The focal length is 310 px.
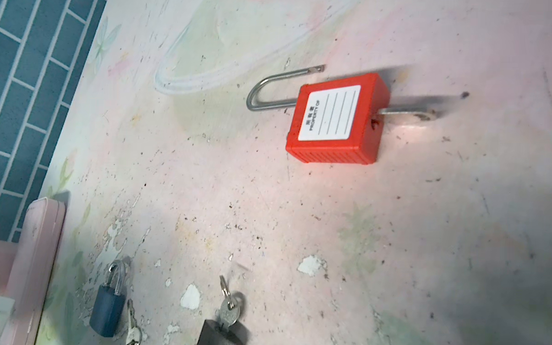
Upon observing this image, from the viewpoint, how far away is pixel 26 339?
0.347m

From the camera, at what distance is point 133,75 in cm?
40.3

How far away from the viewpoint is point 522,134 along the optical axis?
0.139m

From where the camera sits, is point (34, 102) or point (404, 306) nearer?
point (404, 306)

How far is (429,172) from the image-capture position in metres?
0.154

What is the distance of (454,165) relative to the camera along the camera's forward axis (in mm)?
148

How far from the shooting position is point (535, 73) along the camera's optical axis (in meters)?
0.144

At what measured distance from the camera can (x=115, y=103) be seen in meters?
0.416

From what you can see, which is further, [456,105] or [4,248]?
[4,248]

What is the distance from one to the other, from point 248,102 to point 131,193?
0.170 metres

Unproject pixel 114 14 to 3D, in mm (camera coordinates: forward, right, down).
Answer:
(526, -274, -246)

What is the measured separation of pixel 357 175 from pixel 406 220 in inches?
1.34

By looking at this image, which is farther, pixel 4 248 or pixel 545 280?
pixel 4 248

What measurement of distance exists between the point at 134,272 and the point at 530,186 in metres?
0.279

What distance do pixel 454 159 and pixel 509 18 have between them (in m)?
0.063

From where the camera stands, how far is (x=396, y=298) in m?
0.142

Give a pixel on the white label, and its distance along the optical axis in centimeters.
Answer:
[329, 113], 17.1 centimeters

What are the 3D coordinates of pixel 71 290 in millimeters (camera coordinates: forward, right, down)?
(337, -249, 134)
